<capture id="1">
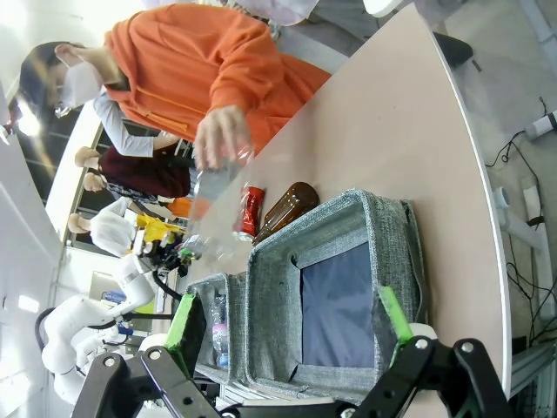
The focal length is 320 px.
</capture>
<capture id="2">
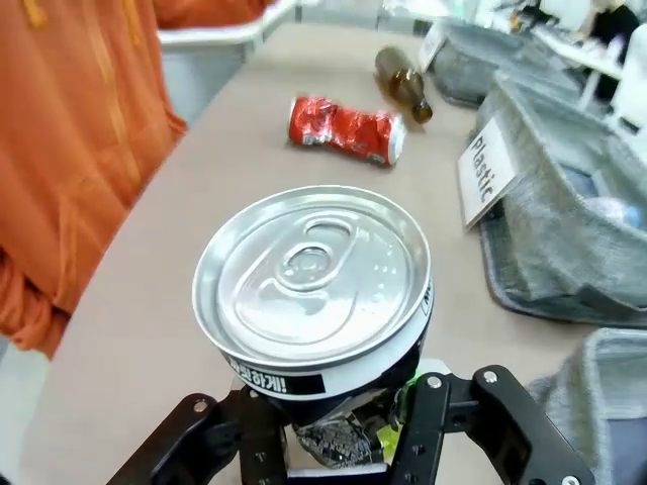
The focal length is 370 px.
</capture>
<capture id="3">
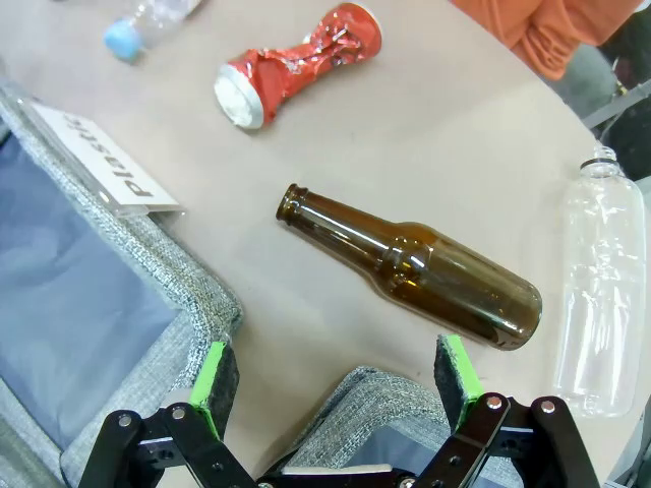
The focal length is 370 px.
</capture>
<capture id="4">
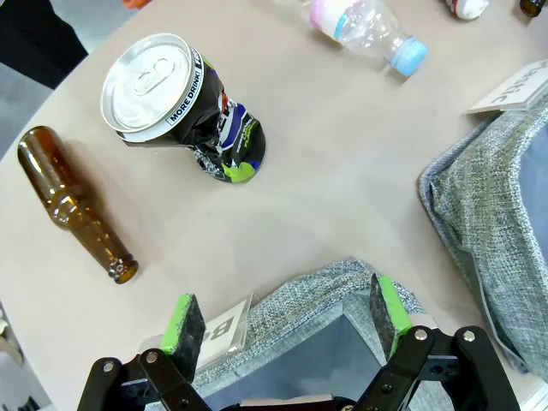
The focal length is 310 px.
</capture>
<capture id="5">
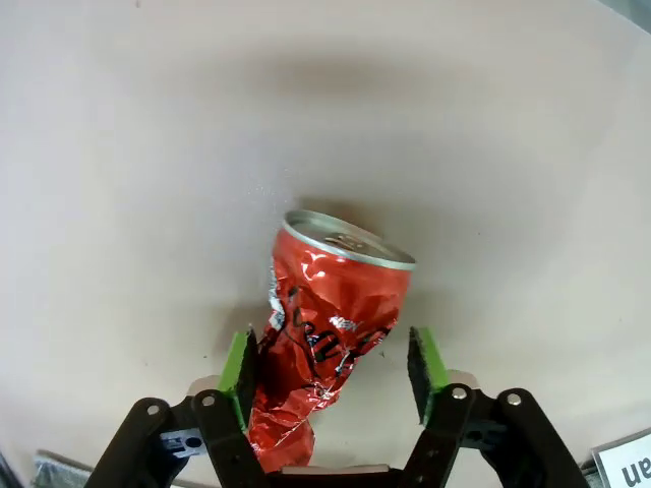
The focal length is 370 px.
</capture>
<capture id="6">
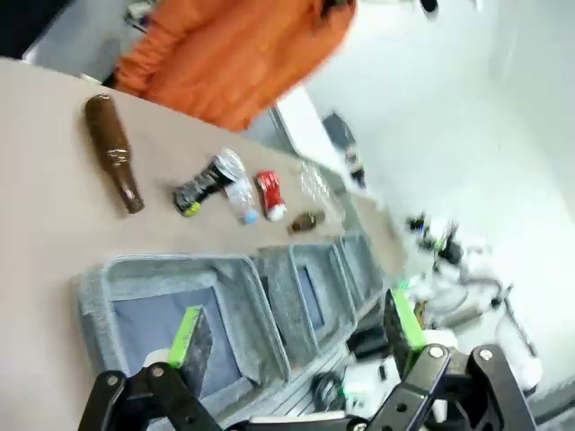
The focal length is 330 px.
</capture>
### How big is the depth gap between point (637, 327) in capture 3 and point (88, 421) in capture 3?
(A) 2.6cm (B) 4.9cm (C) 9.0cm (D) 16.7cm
C

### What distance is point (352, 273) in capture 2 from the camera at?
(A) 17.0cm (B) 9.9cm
B

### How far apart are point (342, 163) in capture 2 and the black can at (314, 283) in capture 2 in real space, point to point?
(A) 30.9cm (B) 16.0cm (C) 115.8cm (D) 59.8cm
A

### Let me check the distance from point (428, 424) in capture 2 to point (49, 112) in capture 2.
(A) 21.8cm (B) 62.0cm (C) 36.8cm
C

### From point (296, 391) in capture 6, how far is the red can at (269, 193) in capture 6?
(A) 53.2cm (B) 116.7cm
A

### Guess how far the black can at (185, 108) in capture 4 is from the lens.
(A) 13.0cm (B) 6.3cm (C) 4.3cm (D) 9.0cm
A

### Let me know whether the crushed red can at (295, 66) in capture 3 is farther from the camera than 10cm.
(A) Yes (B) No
A

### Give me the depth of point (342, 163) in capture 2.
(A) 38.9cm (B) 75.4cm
A

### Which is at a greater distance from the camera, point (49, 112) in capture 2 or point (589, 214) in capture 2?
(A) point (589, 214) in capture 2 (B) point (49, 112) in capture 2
B

